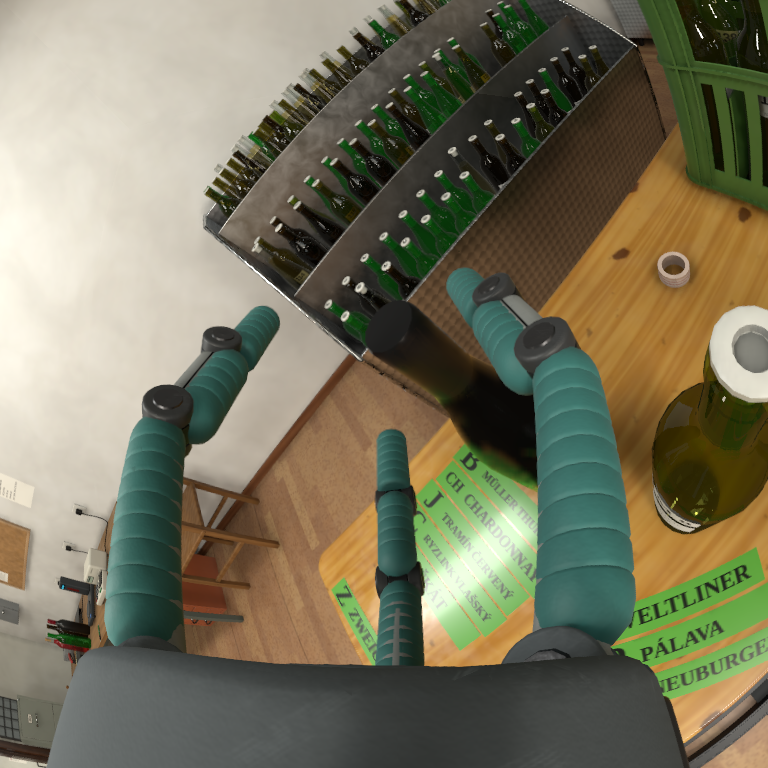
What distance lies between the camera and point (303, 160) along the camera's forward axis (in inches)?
41.61

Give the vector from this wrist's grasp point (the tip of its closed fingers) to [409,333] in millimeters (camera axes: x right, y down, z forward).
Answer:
(17, -13, 1)

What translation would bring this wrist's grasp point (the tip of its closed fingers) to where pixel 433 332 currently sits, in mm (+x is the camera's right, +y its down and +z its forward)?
(29, -16, 12)

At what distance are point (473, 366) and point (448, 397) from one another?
0.074ft

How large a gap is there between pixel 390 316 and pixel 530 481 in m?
0.20

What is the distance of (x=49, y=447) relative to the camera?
1.39 metres

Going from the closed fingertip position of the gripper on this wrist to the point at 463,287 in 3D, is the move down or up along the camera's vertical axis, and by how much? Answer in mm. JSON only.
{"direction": "up", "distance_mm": 27}

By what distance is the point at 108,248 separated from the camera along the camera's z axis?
3.754 feet

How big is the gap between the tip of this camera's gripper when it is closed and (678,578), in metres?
0.35

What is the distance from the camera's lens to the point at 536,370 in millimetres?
79

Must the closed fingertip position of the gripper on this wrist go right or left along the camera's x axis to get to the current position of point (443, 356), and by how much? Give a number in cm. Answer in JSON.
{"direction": "right", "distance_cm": 3.5}

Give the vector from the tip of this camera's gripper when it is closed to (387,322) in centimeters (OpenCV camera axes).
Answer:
(0.7, -2.0, 1.2)

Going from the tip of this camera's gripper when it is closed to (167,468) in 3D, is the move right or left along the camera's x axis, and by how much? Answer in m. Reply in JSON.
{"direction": "left", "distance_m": 0.044}

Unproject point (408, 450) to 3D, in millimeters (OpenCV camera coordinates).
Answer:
(100, 272, 1524)

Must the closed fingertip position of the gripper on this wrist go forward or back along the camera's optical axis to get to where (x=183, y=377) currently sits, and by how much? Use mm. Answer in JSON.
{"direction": "back", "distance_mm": 62}

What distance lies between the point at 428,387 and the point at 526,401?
0.251ft

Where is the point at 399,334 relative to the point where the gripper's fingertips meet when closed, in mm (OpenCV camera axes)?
(12, -13, 3)

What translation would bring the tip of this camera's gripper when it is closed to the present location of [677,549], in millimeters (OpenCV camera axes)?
(282, 166, 89)

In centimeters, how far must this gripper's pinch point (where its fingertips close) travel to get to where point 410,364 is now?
2.2

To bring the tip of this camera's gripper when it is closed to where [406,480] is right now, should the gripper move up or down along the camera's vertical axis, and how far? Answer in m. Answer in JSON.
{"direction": "down", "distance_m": 0.054}
